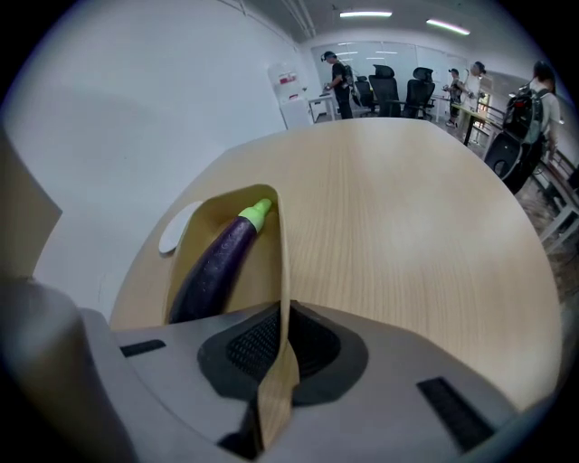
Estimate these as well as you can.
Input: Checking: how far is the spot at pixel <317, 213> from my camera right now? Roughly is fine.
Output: About 19 centimeters from the camera.
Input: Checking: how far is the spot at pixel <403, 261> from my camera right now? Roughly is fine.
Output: About 11 centimeters from the camera.
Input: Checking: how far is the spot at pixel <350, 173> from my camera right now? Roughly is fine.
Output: About 22 centimeters from the camera.
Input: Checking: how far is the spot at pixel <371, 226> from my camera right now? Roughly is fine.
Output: About 15 centimeters from the camera.
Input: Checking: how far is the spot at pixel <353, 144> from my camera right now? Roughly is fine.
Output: About 29 centimeters from the camera.
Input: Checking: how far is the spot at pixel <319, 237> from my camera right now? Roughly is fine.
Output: About 16 centimeters from the camera.
